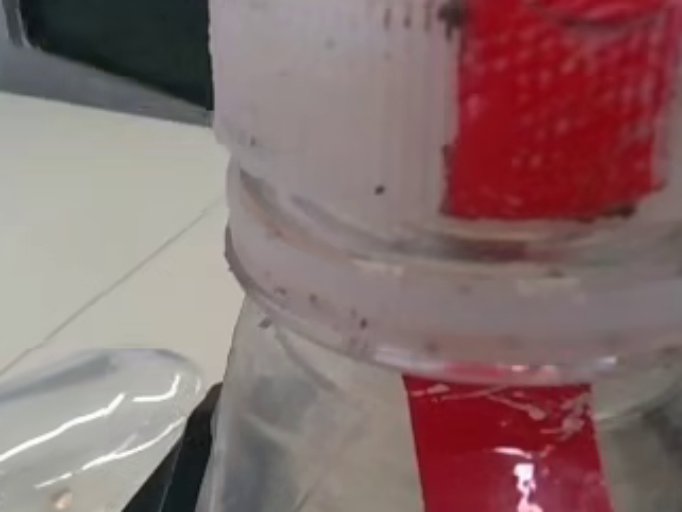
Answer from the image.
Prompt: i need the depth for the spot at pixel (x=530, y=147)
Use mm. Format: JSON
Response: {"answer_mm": 61}

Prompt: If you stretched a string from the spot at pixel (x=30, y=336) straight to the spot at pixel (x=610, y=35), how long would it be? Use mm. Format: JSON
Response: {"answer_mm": 407}

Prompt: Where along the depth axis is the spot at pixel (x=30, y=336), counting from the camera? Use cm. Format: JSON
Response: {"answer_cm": 42.3}

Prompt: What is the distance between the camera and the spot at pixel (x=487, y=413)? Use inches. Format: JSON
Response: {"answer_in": 2.3}

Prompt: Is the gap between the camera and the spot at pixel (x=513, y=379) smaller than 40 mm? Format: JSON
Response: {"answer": false}

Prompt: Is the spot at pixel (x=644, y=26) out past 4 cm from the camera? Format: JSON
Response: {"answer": true}

